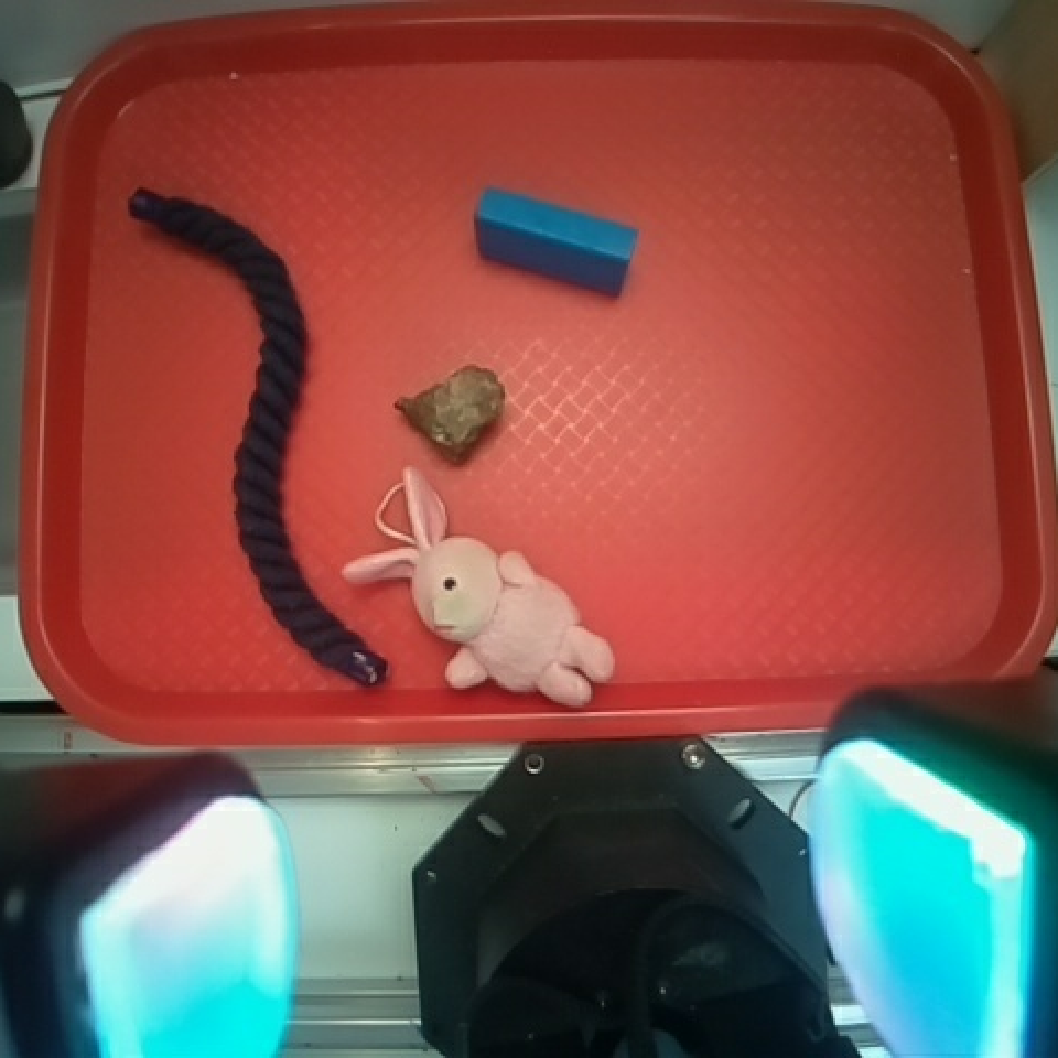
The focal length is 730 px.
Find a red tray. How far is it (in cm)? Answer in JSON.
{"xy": [860, 331], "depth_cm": 29.9}
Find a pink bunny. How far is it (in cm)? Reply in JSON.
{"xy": [490, 620], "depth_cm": 26.1}
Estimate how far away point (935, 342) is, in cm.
30.0
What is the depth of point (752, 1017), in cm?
19.3
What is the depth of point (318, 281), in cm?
29.3
